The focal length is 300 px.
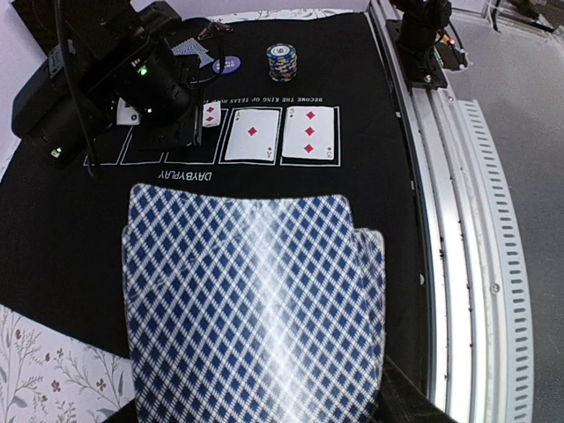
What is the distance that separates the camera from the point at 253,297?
0.218ft

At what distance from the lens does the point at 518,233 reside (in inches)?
11.14

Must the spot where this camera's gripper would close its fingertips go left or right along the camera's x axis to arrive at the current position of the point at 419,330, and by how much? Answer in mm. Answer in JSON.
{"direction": "right", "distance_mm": 129}

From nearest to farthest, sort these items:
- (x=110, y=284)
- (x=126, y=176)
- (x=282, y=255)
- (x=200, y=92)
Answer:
1. (x=282, y=255)
2. (x=200, y=92)
3. (x=110, y=284)
4. (x=126, y=176)

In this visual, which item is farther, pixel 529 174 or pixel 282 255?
pixel 529 174

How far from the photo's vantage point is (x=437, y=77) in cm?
39.6

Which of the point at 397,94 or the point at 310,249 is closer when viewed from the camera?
the point at 310,249

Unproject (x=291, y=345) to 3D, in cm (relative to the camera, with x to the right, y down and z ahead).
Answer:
(0.3, 3.1, 6.4)

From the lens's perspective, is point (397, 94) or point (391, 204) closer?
point (391, 204)

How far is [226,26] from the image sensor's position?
0.506 meters

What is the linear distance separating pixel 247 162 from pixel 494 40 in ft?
1.921

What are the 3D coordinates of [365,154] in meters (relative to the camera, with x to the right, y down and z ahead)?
(0.102, -0.063, 0.344)

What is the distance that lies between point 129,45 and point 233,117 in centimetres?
24.1

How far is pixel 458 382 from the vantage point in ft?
0.743

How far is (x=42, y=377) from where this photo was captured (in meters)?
0.257

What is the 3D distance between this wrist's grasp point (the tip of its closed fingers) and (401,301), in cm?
20.2

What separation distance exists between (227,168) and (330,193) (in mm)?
127

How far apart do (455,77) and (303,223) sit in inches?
19.03

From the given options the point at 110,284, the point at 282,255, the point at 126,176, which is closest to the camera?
the point at 282,255

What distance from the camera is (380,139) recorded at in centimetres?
34.9

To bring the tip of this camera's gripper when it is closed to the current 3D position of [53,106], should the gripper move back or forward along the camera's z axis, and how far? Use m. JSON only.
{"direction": "forward", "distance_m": 0.060}

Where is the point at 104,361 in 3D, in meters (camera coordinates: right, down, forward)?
(-0.197, 0.173, 0.267)

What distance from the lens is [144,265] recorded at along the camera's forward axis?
61mm

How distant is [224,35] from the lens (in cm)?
49.9

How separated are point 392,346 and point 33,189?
22.18 inches

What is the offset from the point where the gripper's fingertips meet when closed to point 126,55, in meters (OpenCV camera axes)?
(-0.101, -0.152, 0.069)

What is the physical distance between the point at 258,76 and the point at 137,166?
0.741 feet
